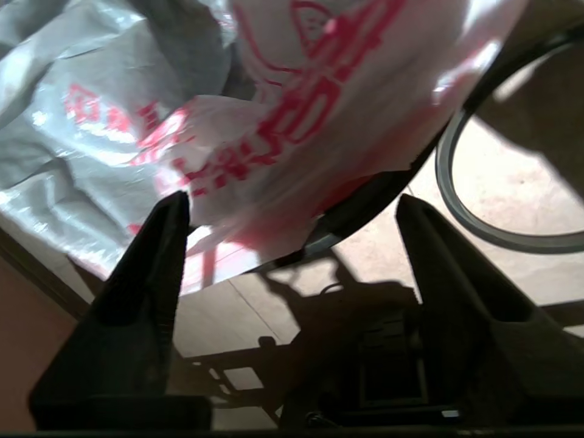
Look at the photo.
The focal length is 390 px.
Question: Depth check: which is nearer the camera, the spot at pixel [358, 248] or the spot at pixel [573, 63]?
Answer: the spot at pixel [573, 63]

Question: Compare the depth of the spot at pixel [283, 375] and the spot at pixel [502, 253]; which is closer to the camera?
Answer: the spot at pixel [502, 253]

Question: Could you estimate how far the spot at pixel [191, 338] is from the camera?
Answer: 0.728 metres

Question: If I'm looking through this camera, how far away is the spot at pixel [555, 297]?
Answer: 0.508 metres

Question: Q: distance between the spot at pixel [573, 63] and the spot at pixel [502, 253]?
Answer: 0.221 metres

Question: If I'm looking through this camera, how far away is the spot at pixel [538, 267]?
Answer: 0.491 metres

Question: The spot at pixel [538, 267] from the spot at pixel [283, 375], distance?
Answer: 0.449 metres

